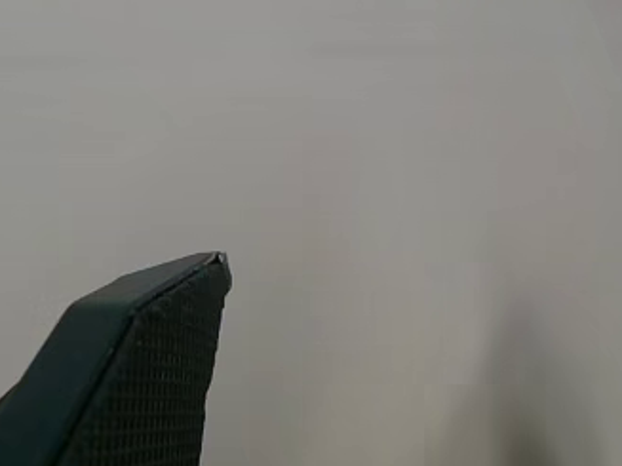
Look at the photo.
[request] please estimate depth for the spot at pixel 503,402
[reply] 160mm
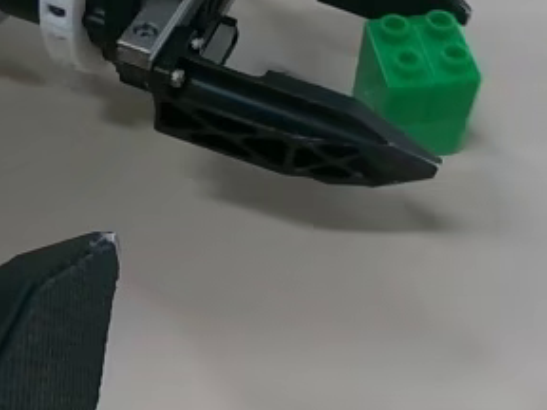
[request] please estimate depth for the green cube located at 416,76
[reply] 221mm
